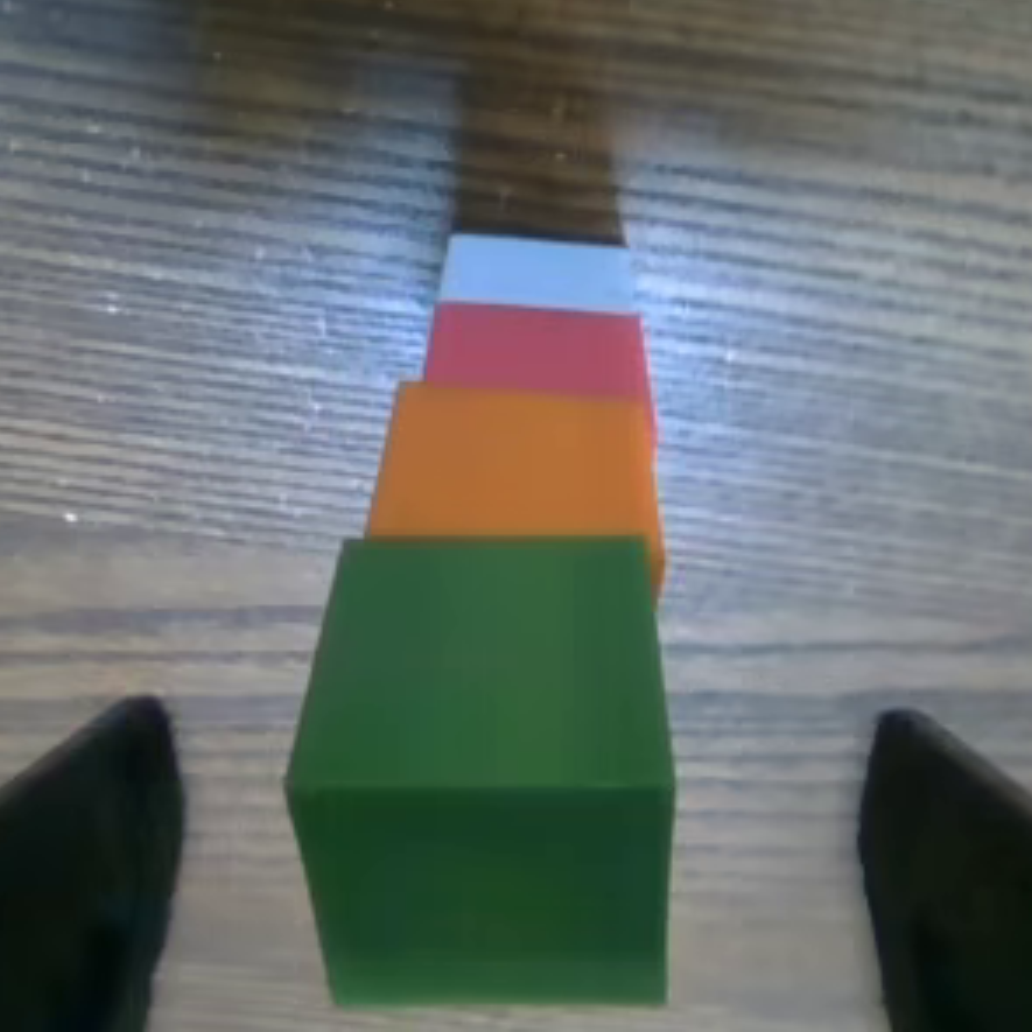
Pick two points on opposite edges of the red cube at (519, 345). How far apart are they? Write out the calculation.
Real span ≈ 2.5 cm
Opposite edges: (436, 327), (644, 374)
Span in pixels = √((644 − 436)² + (374 − 327)²) = 213 px
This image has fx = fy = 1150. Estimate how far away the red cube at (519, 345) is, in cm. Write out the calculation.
Depth = focal length × real span ÷ span in pixels = 1150 × 2.5 ÷ 213 = 13.5 cm
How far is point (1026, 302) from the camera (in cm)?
16.9
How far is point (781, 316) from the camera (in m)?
0.17
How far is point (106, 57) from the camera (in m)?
0.15
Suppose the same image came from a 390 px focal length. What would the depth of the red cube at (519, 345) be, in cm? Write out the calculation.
Depth = focal length × real span ÷ span in pixels = 390 × 2.5 ÷ 213 = 4.6 cm
